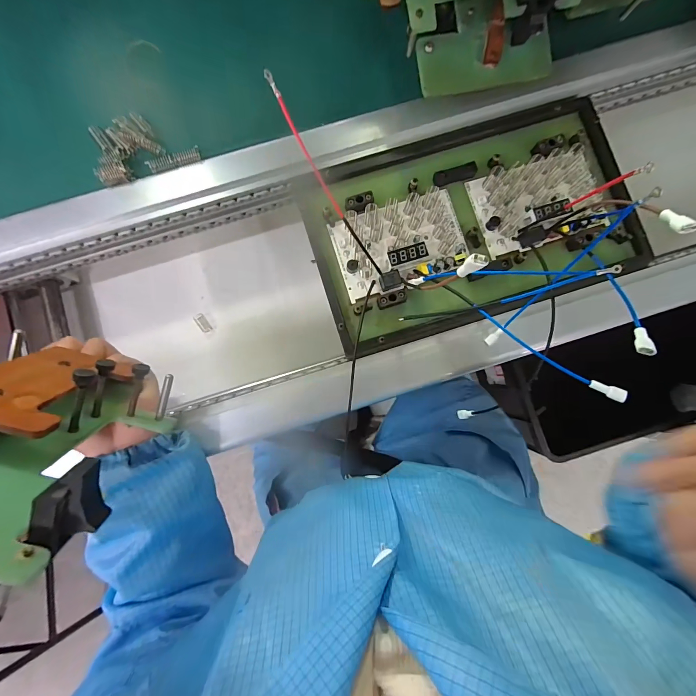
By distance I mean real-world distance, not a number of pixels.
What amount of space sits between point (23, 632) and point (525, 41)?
1864 millimetres

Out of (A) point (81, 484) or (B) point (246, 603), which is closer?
(A) point (81, 484)

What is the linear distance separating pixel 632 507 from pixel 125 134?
50.2cm

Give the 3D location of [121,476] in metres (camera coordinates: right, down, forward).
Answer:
(-0.179, 0.101, 0.259)

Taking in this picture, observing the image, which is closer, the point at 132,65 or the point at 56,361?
the point at 56,361

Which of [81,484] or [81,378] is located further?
[81,378]

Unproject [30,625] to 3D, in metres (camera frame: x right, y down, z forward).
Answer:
(-1.040, 0.907, 1.073)

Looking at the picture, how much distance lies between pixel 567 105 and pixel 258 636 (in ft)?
1.83

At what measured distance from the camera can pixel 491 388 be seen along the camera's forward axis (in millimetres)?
952

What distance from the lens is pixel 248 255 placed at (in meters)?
0.47

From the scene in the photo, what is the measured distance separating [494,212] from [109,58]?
1.422 ft

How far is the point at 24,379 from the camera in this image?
213mm

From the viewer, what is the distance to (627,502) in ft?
0.51

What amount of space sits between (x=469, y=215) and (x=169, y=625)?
19.21 inches

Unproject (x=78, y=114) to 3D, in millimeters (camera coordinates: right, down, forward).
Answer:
(-280, -244, 341)

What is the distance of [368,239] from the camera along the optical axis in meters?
0.35

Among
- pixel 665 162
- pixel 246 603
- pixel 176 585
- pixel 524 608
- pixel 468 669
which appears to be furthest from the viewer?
pixel 665 162

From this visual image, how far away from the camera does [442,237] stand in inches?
13.86

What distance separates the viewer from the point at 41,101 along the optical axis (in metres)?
0.33

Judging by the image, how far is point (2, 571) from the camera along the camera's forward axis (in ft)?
0.46

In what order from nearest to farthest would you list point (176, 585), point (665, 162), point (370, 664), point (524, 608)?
point (370, 664) < point (524, 608) < point (176, 585) < point (665, 162)

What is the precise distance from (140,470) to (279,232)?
339 mm

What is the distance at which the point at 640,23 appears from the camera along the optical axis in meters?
0.34
